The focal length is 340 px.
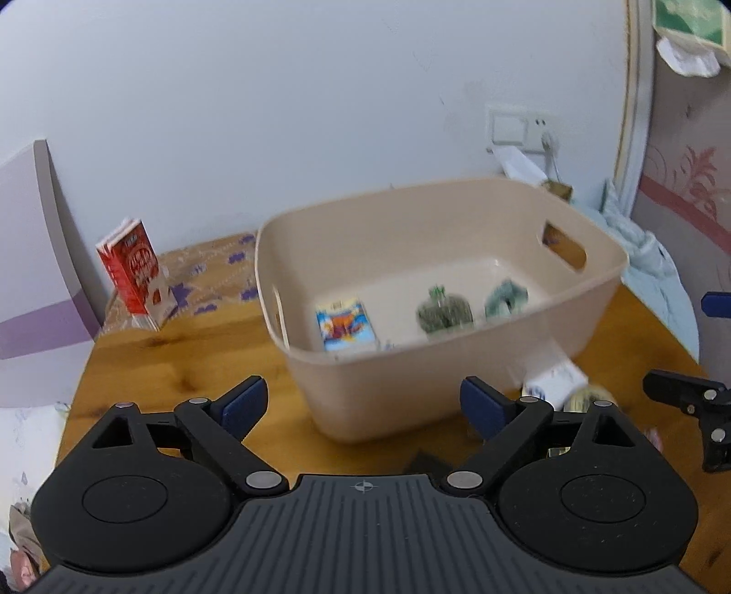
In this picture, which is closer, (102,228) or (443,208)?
(443,208)

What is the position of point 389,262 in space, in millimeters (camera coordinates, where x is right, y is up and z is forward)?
(28, 41, 383)

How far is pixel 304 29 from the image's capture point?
14.93 inches

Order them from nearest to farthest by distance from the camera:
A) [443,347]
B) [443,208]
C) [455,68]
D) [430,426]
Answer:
[443,347]
[430,426]
[443,208]
[455,68]

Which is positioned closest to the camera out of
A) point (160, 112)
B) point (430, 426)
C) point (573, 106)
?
point (430, 426)

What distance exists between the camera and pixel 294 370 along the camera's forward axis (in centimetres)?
19.0

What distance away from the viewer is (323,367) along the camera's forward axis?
17.2 centimetres

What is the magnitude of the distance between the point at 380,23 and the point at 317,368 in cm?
50.7

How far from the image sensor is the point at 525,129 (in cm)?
53.6

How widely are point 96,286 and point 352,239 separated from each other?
0.560 meters

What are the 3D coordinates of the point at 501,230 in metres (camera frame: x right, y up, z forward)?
(0.168, 0.084, 0.388)

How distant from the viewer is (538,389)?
25.8 cm

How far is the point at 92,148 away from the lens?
392 millimetres

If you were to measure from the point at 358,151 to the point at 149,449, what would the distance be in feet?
1.757

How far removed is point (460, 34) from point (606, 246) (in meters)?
0.424

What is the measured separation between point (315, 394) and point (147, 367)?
25.2 centimetres

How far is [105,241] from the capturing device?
0.297m

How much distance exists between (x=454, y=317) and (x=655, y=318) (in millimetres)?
286

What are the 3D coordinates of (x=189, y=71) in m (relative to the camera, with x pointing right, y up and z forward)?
(-0.262, 0.341, 0.375)

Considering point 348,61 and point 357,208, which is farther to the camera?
point 348,61

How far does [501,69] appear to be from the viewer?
0.463m

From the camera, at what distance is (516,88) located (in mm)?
488

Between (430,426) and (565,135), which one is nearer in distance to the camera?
(430,426)
